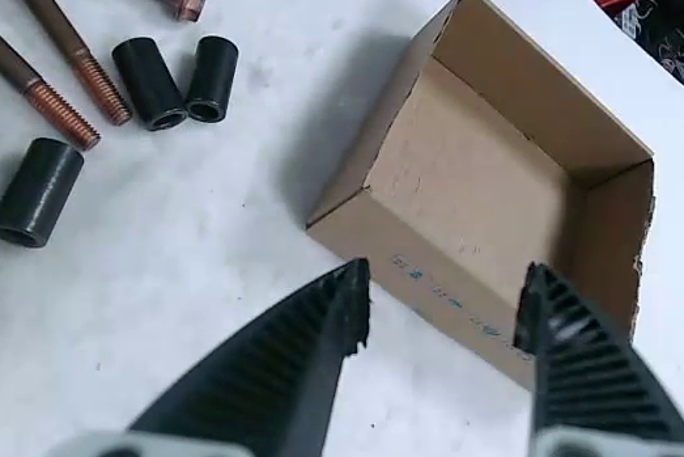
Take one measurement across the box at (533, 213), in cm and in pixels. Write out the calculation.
Actual size ≈ 14.5 cm
Opposite edges: (380, 102), (638, 290)
Size in pixels = √((638 - 380)² + (290 - 102)²) = 319 px
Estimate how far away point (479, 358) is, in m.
0.264
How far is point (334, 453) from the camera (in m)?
0.217
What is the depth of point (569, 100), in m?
0.311
